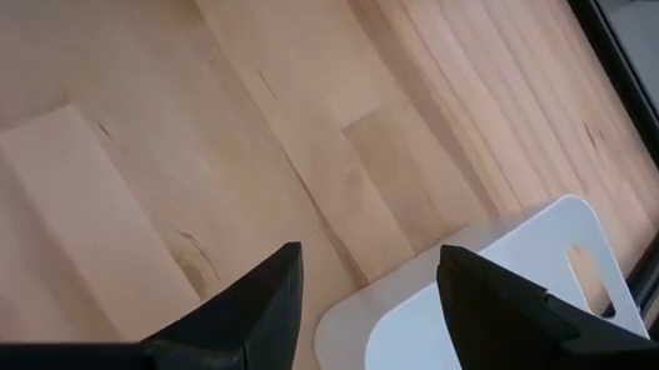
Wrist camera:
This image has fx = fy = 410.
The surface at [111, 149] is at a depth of 22.8 cm.
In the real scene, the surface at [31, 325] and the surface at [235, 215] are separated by 11.2 cm, point to point.
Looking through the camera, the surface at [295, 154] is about 27.3 cm away.
